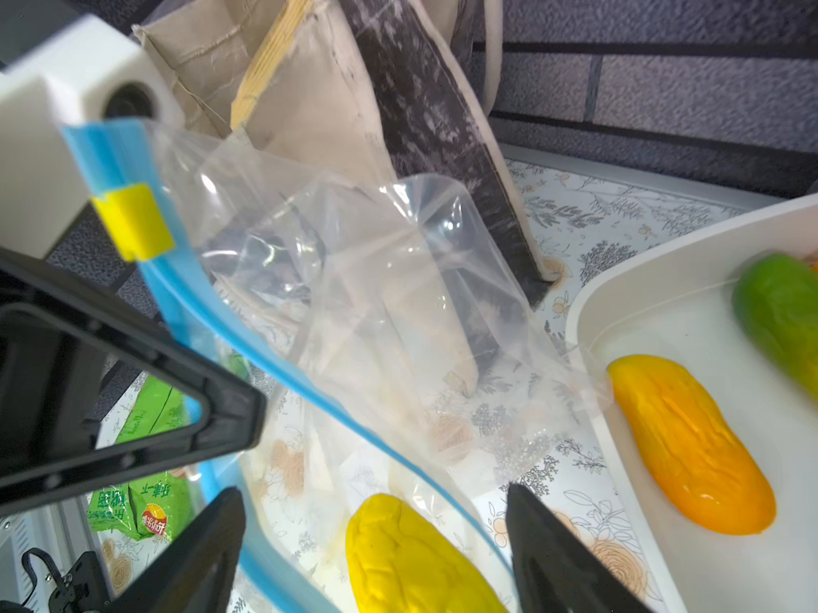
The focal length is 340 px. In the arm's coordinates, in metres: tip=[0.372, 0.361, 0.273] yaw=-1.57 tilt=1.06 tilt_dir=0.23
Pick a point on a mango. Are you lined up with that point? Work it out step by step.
Mango: pixel (707, 473)
Going straight down, the gripper lands at: (480, 527)
Offset right in the picture ≈ 0.153 m
Offset up in the picture ≈ 0.028 m
Picture right, in the arm's axes = (cos(yaw), sin(yaw)) = (cos(-1.57), sin(-1.57)) = (0.001, -1.000)
Picture up, in the arm's axes = (-sin(yaw), cos(yaw)) = (1.000, 0.001)
Move = offset right × picture right + offset up × picture up = 0.153 × (0.001, -1.000) + 0.028 × (1.000, 0.001) = (0.028, -0.153) m
Target = tip + move = (0.372, 0.361) + (0.028, -0.153) = (0.400, 0.208) m
Distance to move = √(0.028² + (-0.153)²) = 0.156 m
Lined up (within 0.02 m)? 0.156 ≥ 0.02, so no
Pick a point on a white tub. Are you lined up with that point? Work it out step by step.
White tub: pixel (656, 307)
Going straight down, the gripper lands at: (480, 527)
Offset right in the picture ≈ 0.179 m
Offset up in the picture ≈ 0.159 m
Picture right, in the arm's axes = (cos(yaw), sin(yaw)) = (cos(-1.57), sin(-1.57)) = (0.001, -1.000)
Picture up, in the arm's axes = (-sin(yaw), cos(yaw)) = (1.000, 0.001)
Move = offset right × picture right + offset up × picture up = 0.179 × (0.001, -1.000) + 0.159 × (1.000, 0.001) = (0.159, -0.179) m
Target = tip + move = (0.372, 0.361) + (0.159, -0.179) = (0.531, 0.182) m
Distance to move = √(0.159² + (-0.179)²) = 0.239 m
Lined up (within 0.02 m)? 0.239 ≥ 0.02, so no
